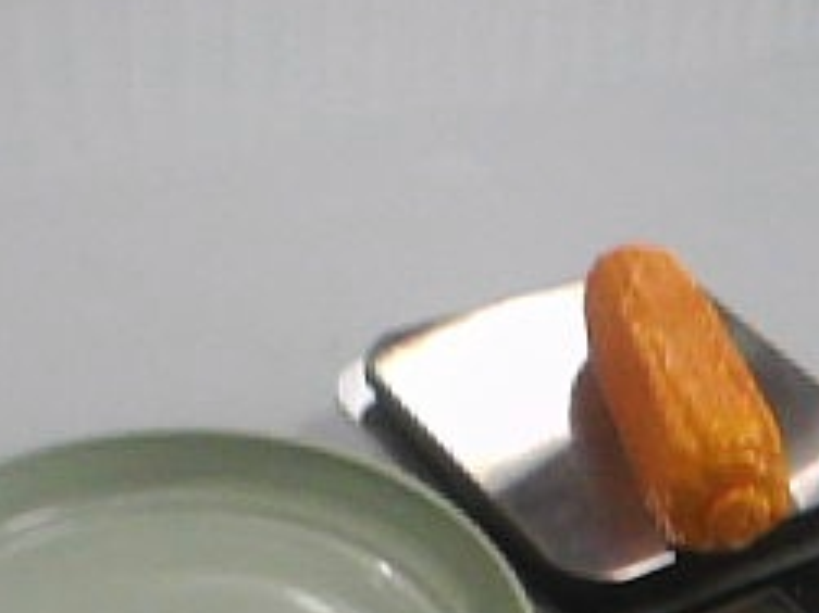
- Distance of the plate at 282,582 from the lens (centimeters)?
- 48.1 cm
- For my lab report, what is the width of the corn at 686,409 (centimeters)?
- 4.3 cm
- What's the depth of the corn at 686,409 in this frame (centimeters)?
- 45.8 cm
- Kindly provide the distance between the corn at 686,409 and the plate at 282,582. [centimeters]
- 13.3 cm
